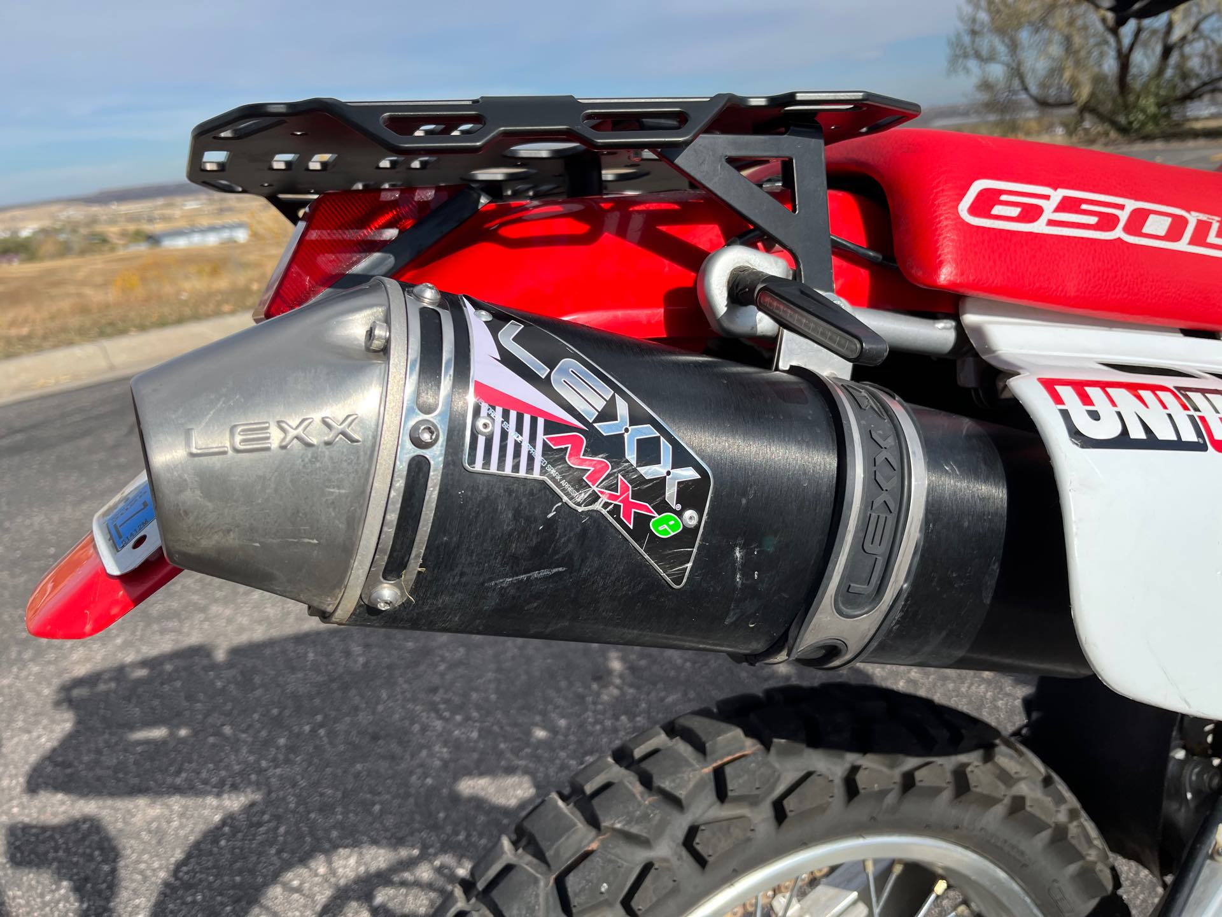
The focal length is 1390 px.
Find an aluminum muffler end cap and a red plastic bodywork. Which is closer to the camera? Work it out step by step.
Aluminum muffler end cap: at (276, 444), depth ≈ 55.9 cm
Red plastic bodywork: at (609, 258), depth ≈ 71.2 cm
Depths: 55.9 < 71.2
Answer: aluminum muffler end cap
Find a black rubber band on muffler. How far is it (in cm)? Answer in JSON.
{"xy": [864, 526], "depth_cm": 62.8}
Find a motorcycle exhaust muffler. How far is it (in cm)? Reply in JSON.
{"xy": [594, 491], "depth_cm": 58.9}
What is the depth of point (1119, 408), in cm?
65.3
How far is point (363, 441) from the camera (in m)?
0.56
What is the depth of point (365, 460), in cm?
56.1
